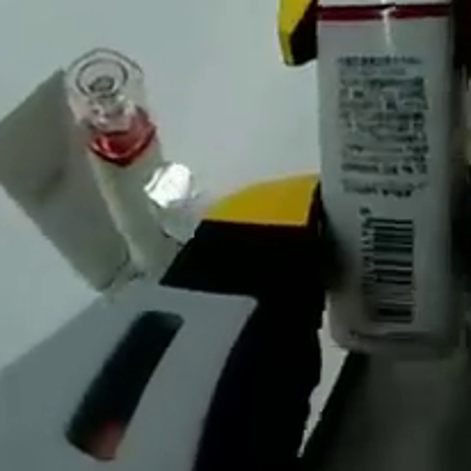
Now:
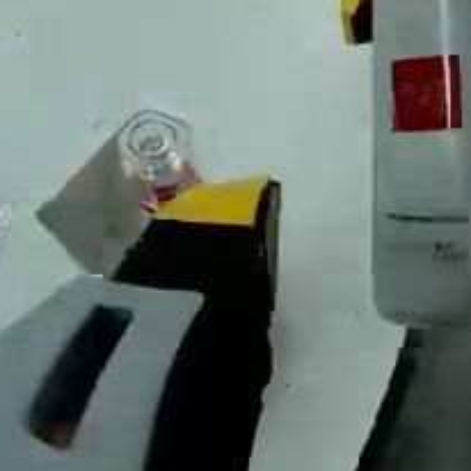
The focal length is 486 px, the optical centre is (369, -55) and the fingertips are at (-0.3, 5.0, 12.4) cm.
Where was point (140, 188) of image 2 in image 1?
[90, 132]
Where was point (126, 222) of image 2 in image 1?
[74, 166]
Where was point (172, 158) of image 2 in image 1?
[123, 102]
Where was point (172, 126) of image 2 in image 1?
[124, 67]
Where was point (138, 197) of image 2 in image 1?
[88, 141]
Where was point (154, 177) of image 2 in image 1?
[104, 120]
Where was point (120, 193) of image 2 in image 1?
[68, 135]
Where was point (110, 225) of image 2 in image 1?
[58, 169]
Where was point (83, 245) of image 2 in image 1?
[29, 188]
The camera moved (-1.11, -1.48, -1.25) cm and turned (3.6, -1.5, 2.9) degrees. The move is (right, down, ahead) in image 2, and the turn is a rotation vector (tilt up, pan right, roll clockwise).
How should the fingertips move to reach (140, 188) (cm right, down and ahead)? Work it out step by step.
Match in image 1: (90, 132)
Lens distortion: too large to triangulate
Estimated depth ≈ 20.8 cm
Right of the camera ≈ -11.8 cm
Down from the camera ≈ 12.5 cm
Offset = (right, down, depth) - fingertips = (-11.8, 12.5, 20.8) - (-0.3, 5.0, 12.4) = (-11.5, 7.5, 8.4) cm
Between the fingers? no
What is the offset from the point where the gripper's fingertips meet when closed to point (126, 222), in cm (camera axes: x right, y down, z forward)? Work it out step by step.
Match in image 1: (74, 166)
Lens distortion: too large to triangulate
Estimated depth ≈ 19.4 cm
Right of the camera ≈ -12.3 cm
Down from the camera ≈ 14.0 cm
Offset = (right, down, depth) - fingertips = (-12.3, 14.0, 19.4) - (-0.3, 5.0, 12.4) = (-12.0, 9.0, 7.0) cm
Between the fingers? no
